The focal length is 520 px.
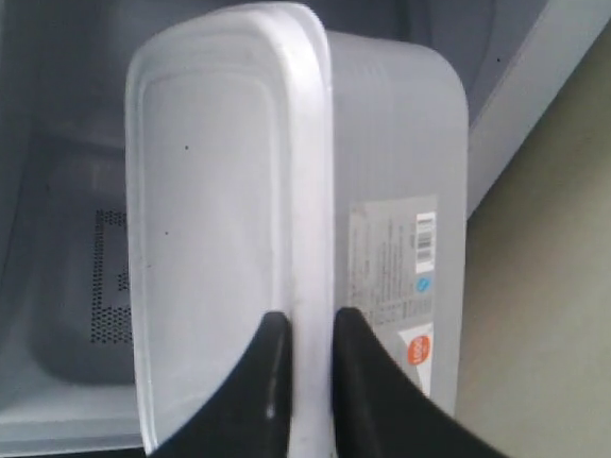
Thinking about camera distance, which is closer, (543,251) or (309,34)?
(309,34)

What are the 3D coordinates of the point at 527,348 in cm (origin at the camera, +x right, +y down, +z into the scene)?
(11.0, 5.9, 26.3)

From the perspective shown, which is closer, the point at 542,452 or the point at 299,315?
the point at 299,315

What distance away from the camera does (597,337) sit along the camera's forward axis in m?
0.231

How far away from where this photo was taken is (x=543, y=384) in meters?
0.253

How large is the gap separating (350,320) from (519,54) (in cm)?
15.7

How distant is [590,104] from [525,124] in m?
0.040

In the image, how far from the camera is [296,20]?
11.4 cm

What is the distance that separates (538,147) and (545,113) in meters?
0.018

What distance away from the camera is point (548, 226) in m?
0.261

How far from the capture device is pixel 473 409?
28.9 cm

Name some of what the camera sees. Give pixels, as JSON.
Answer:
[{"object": "red-and-white label", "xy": [419, 351]}]

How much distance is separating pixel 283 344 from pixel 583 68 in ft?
0.752

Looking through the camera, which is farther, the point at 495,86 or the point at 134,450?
the point at 134,450

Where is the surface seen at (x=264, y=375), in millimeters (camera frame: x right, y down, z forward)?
(-7, 24, 88)

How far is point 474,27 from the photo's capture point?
0.236 meters

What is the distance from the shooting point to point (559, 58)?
0.215 metres

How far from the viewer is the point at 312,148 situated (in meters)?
0.109
